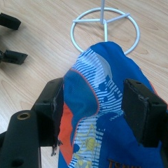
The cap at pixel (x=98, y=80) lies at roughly 22.1 centimetres from the camera.
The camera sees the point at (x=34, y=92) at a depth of 25.6 centimetres.
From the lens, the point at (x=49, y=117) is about 7.4 centimetres away.
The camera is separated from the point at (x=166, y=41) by 29.7 centimetres.
